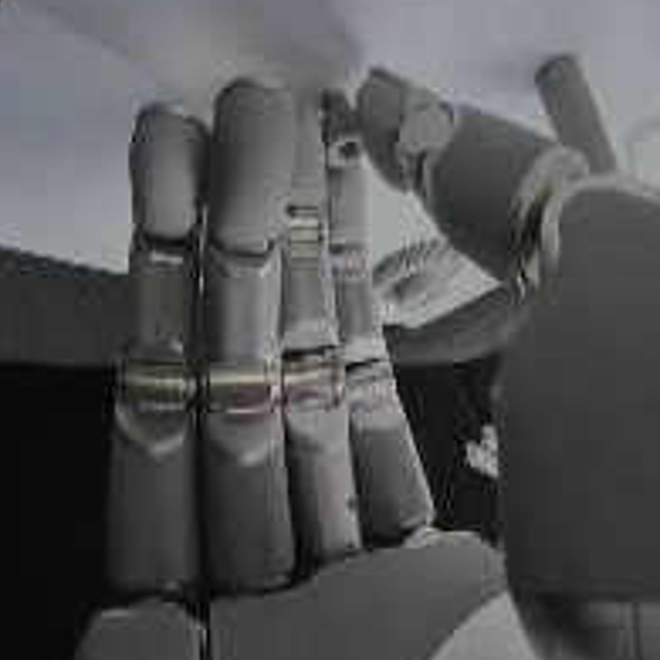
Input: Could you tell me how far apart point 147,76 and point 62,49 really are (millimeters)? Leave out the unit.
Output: 24
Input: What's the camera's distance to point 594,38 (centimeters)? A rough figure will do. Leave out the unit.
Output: 13
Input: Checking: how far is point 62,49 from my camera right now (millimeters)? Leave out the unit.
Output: 99
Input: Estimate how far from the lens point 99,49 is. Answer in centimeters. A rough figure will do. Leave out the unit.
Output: 10
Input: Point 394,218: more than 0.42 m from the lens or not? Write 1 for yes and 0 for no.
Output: 0
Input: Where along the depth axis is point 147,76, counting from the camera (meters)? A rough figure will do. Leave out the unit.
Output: 0.11
